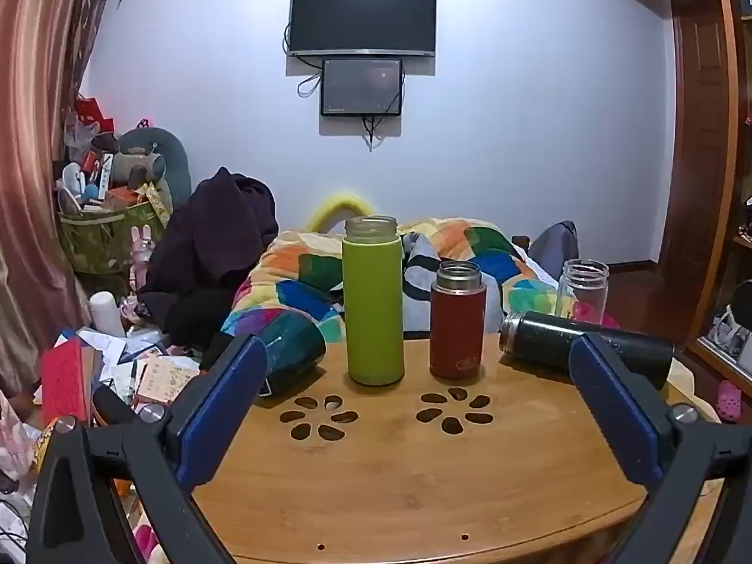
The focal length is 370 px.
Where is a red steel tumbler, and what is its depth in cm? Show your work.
Location: (456, 297)
Opposite edges: (430, 320), (484, 320)
Apparent size = 484 - 430 = 54 px
True size: about 5.8 cm
Distance = focal length * true size / apparent size = 370 * 5.8 / 54 = 39.7 cm
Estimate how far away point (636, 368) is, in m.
0.324
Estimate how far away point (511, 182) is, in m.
2.002
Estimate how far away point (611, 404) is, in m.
0.081
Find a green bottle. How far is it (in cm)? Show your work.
Location: (371, 243)
Opposite edges: (344, 301), (402, 300)
Apparent size = sqrt((402 - 344)^2 + (301 - 300)^2) = 58 px
True size: about 6.0 cm
Distance = focal length * true size / apparent size = 370 * 6.0 / 58 = 38.3 cm
